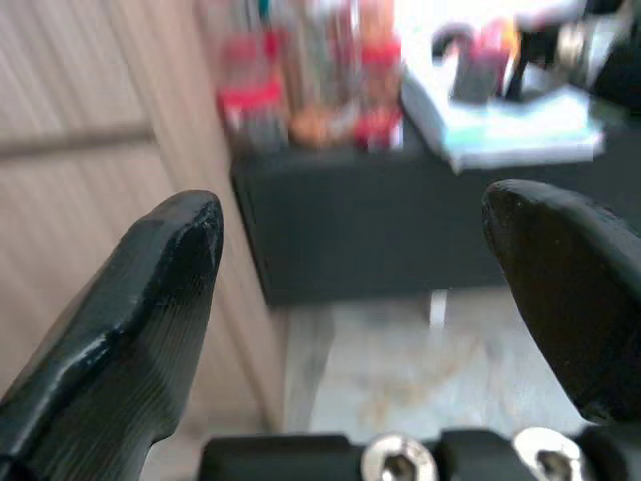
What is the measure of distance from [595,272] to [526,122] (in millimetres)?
640

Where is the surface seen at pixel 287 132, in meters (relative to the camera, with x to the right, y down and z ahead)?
(-0.052, -0.181, 0.719)

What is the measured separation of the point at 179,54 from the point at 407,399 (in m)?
0.795

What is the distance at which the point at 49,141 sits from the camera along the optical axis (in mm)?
457

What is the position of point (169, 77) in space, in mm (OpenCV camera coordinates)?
(-169, -180, 466)

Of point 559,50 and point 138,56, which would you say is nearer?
point 138,56

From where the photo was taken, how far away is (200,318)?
3.25 inches

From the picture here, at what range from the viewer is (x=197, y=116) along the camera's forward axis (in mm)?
538

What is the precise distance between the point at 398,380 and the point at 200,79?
747 millimetres

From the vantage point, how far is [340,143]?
2.366 feet

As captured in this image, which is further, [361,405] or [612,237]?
[361,405]

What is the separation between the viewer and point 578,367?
7.1 centimetres

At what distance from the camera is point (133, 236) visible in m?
0.069

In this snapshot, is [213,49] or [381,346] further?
[381,346]

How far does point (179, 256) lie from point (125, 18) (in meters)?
0.411

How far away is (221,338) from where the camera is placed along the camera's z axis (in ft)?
2.194

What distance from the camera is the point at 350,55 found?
0.680 meters

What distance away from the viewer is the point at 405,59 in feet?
2.688

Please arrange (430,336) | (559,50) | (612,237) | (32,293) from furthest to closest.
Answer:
1. (430,336)
2. (559,50)
3. (32,293)
4. (612,237)

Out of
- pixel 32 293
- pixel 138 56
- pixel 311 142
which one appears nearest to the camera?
pixel 138 56

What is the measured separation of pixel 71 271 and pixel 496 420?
83.8 centimetres

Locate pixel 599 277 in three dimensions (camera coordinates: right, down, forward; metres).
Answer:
(0.044, 0.007, 0.063)
